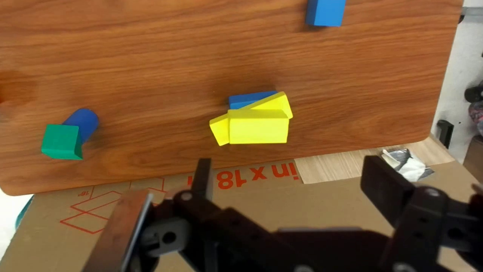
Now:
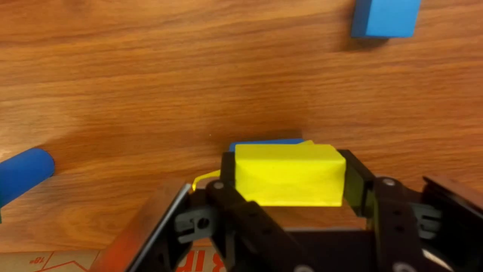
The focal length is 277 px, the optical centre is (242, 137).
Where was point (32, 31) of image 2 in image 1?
[78, 21]
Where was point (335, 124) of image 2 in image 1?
[296, 80]
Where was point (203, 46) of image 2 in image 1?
[208, 30]
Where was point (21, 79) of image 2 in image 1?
[70, 57]
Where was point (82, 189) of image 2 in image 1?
[120, 137]
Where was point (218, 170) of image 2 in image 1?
[220, 116]
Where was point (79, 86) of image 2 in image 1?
[116, 61]
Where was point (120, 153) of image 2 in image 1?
[149, 108]
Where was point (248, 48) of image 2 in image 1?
[239, 31]
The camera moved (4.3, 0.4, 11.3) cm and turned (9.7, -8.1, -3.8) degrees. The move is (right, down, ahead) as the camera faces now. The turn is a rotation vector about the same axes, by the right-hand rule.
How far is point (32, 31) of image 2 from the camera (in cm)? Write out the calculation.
Match in image 1: (78, 21)
Lens distortion: small
With the camera's turn undone = (78, 21) rotated by (-9.7, 8.1, 3.8) degrees = (140, 71)
Shift in x = 140 - 32 = 108 px
Pixels from centre = 140 - 242 = -102 px
Depth = (focal length * move right - pixels from centre * move ahead) / shift = (277 * 4.3 - (-102) * 11.3) / 108 = (1191.1 - (-1152.6)) / 108 = 2343.7 / 108 = 21.7 cm
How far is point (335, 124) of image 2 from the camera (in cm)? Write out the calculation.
Match in image 1: (296, 80)
Lens distortion: small
With the camera's turn undone = (296, 80) rotated by (-9.7, 8.1, 3.8) degrees = (339, 132)
Shift in y = 132 - 124 = 8 px, too small to triangulate
Estimated depth ≈ 22.4 cm
